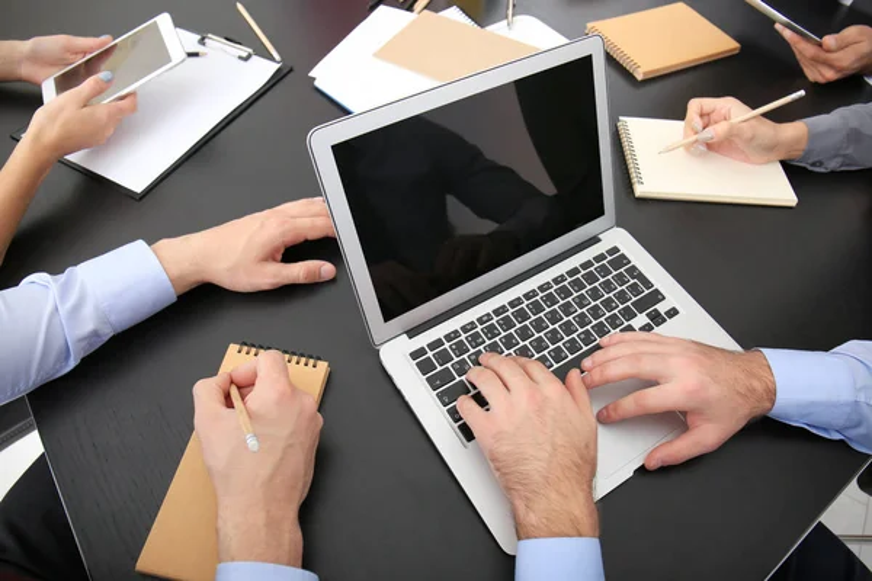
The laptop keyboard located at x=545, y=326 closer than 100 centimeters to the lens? yes
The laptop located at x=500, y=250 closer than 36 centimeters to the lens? no
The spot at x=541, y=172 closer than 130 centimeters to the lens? yes
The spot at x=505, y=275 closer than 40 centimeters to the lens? no
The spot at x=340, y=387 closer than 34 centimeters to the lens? no
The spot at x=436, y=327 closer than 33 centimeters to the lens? no
